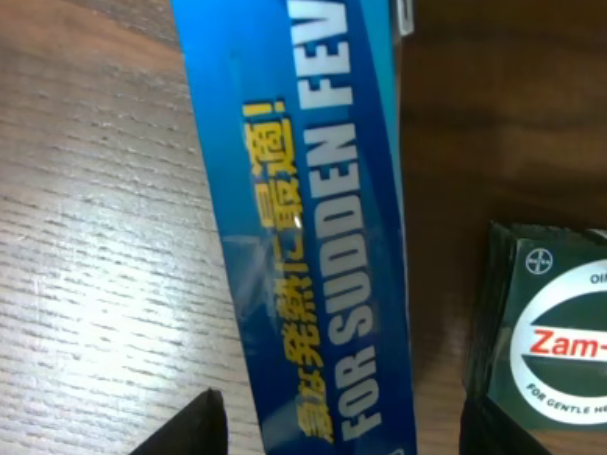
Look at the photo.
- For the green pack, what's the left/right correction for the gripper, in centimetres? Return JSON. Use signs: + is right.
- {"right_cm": 7.3}
